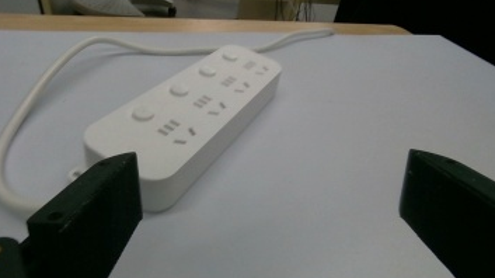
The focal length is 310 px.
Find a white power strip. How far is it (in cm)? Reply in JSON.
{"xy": [182, 121], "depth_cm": 21.7}
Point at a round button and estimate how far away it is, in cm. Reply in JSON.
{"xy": [142, 114], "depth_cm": 21.0}
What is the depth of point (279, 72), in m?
0.303
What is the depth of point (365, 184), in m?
0.252
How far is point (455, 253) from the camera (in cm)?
7.8
